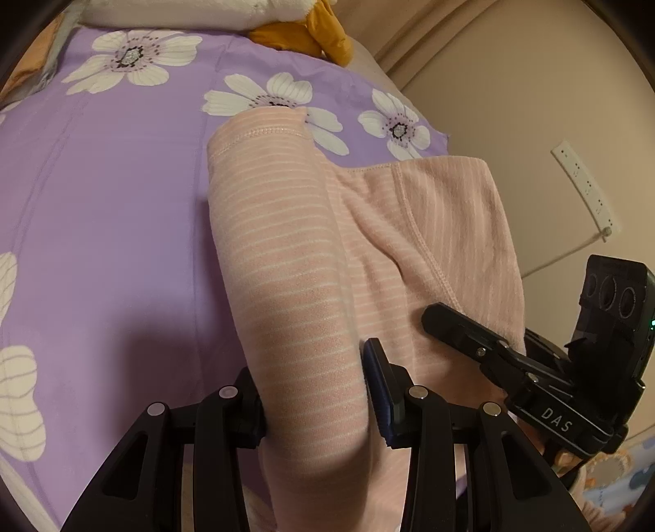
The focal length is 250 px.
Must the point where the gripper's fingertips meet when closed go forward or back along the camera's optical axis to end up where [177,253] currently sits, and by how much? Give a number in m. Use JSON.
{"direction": "forward", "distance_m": 0.020}

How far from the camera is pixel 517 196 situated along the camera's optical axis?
0.75m

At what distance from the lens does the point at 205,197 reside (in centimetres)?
18.2

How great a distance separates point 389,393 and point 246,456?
103mm

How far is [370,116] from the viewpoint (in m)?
0.46

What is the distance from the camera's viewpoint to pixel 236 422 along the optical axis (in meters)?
0.07

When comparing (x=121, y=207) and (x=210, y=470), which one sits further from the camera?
(x=121, y=207)

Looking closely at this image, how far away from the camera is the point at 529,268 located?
0.73 meters

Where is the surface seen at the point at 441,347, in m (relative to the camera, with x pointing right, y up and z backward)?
(0.067, -0.039, -0.133)

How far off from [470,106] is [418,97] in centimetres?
33.8

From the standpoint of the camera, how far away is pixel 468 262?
5.12 inches

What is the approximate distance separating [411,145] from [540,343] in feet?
1.87

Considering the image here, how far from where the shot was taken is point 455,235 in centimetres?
13.6

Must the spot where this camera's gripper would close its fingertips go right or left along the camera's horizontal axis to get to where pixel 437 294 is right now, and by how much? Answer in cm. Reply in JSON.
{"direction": "right", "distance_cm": 6.2}

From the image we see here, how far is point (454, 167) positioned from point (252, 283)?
0.14 metres

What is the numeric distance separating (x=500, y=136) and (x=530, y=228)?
423mm

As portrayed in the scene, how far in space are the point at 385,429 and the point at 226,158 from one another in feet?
0.43

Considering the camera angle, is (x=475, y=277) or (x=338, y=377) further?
(x=475, y=277)

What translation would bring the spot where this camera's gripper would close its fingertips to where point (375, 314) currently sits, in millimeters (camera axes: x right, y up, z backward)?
(27, 16, -4)

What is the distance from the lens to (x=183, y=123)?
0.20m

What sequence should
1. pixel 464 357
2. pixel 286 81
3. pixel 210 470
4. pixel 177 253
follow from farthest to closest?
pixel 286 81 → pixel 177 253 → pixel 464 357 → pixel 210 470

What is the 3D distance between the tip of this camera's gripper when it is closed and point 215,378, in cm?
7.0

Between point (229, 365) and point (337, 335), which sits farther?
point (229, 365)

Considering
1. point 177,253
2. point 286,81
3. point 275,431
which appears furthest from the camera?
point 286,81

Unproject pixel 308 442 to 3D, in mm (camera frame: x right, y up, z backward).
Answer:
(-6, -55, -73)

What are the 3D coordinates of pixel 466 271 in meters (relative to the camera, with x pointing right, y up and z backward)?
(0.081, 0.005, -0.130)

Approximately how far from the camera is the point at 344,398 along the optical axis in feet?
0.26
